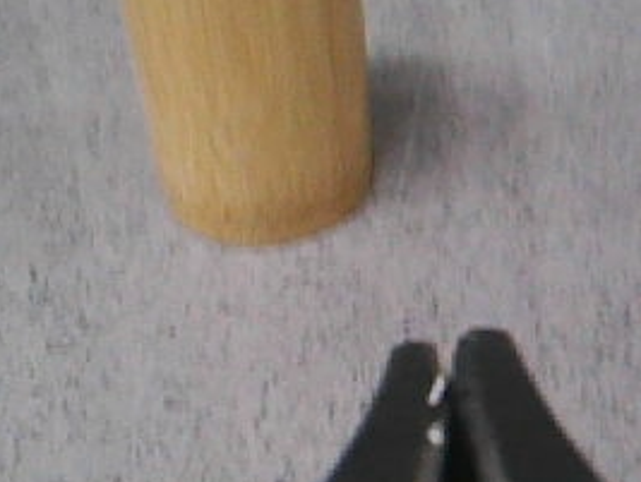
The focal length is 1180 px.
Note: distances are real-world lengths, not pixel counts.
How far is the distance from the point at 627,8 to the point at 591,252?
0.535 ft

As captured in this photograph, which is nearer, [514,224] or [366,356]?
[366,356]

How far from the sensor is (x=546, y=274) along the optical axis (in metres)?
0.401

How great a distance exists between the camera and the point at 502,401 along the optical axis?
98 mm

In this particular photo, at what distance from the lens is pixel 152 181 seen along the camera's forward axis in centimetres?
45.1

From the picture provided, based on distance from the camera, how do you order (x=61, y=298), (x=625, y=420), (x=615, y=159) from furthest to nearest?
(x=615, y=159) → (x=61, y=298) → (x=625, y=420)

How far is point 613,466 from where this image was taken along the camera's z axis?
34.5 cm

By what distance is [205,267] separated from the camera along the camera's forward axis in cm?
41.6

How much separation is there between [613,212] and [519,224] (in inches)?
1.37

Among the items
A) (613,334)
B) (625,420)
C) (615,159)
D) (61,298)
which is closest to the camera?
(625,420)

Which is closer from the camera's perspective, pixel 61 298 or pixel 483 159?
pixel 61 298

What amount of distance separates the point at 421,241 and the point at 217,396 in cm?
9.1

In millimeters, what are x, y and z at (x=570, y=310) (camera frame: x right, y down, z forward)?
(82, 23, 389)

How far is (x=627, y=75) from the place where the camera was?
0.481 metres

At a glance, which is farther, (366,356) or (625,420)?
(366,356)

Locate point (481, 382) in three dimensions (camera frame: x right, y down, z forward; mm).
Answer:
(14, 12, 102)

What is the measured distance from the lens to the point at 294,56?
1.197 feet

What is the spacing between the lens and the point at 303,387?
375mm

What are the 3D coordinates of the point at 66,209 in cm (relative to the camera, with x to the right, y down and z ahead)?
(-9.2, -1.2, 44.3)

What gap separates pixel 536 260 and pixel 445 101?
9.7cm

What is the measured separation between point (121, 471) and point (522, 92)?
0.222 metres

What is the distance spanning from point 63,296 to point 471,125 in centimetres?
16.6

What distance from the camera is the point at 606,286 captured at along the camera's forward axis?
395 millimetres
